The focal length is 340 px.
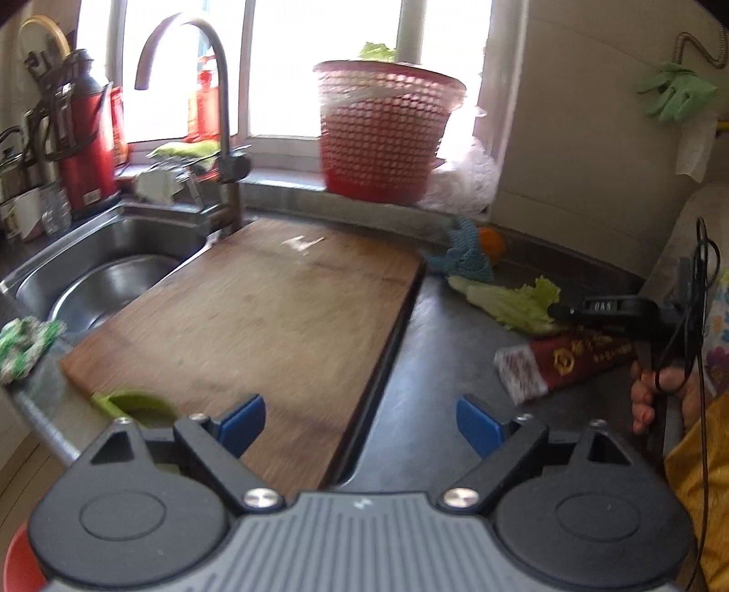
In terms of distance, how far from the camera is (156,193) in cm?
43.6

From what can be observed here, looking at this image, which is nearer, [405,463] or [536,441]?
[536,441]

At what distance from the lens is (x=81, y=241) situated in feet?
1.570

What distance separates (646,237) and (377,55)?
48.7 centimetres

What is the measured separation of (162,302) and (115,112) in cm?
72.4

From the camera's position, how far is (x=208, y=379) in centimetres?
23.1

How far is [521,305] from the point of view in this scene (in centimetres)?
34.8

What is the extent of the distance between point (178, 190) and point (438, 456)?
490 mm

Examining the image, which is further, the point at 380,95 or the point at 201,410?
the point at 380,95

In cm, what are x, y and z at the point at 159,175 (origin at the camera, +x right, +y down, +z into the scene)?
(-30.9, -21.3, 41.4)

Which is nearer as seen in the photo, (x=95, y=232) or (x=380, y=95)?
(x=380, y=95)

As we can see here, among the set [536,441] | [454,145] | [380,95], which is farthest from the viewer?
[454,145]

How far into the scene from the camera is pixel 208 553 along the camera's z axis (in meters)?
0.041

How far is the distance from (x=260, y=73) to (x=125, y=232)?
43.6 centimetres

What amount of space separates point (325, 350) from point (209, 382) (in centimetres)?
9.6

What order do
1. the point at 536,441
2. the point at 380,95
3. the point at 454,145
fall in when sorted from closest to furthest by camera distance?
the point at 536,441, the point at 380,95, the point at 454,145

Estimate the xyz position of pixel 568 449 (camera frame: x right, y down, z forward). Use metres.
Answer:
(0.060, 0.039, 0.079)

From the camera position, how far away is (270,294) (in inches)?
12.96

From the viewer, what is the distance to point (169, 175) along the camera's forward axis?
1.335 ft

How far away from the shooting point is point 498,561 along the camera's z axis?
1.59 inches

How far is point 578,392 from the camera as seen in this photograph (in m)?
0.273

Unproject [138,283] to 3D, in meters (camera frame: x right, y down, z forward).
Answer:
(-0.422, -0.058, 0.534)

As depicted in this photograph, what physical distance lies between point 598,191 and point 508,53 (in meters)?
0.267
